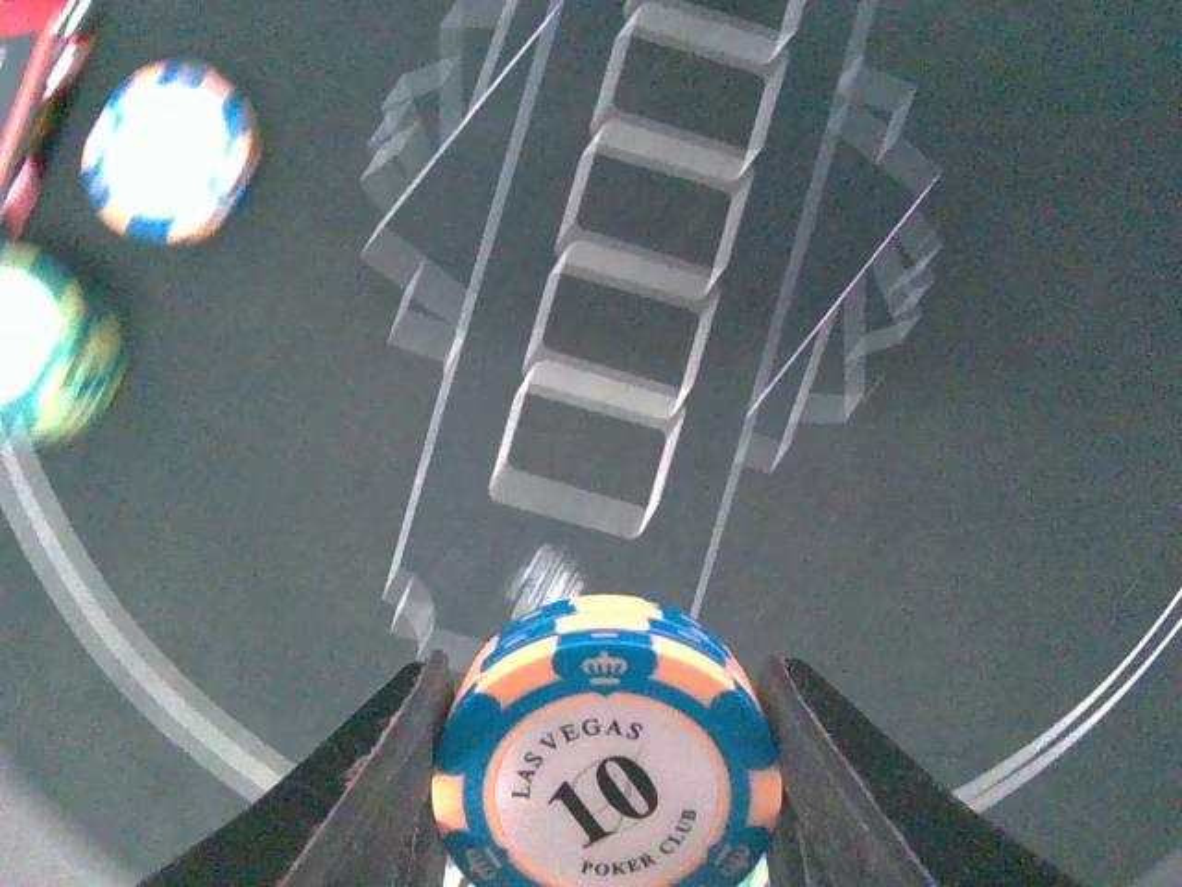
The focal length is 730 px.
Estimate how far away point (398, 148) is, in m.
0.202
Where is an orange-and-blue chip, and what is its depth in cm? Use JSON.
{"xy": [170, 156], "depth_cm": 19.0}
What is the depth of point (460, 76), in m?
0.202
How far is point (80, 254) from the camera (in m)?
0.200
